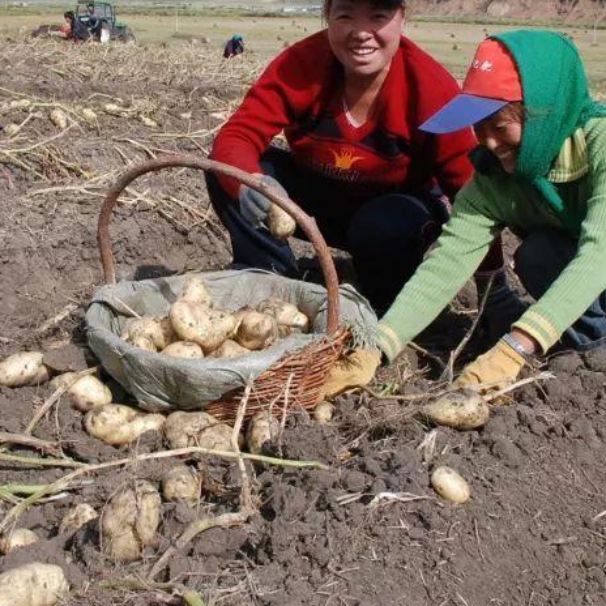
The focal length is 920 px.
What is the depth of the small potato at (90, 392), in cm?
300.2
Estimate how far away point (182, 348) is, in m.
2.979
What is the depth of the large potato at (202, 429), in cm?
271.9
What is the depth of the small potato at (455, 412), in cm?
270.1
